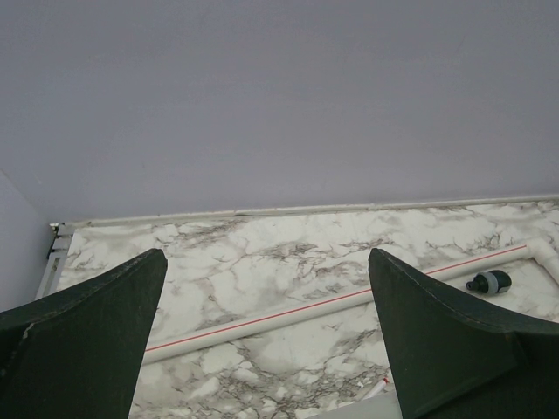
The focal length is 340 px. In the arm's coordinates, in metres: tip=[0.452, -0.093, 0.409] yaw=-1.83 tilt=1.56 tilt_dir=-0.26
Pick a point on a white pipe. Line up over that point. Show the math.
White pipe: at (198, 340)
Where the gripper would land: (259, 414)
Error right in the image ~ -0.092 m
Error up in the image ~ 0.093 m
Image right, in the arm's axes = (cos(yaw), sin(yaw)) = (cos(-1.83), sin(-1.83)) = (-0.256, -0.967)
Image up, in the arm's axes = (-sin(yaw), cos(yaw)) = (0.967, -0.256)
Move = error right * image right + error up * image up = -0.092 * (-0.256, -0.967) + 0.093 * (0.967, -0.256) = (0.113, 0.065) m
Goal = tip + move = (0.452, -0.093) + (0.113, 0.065) = (0.565, -0.028) m
Length of the move = sqrt(0.113**2 + 0.065**2) = 0.130 m
Lined up before moving (within 0.02 m)? 0.130 >= 0.02, so no
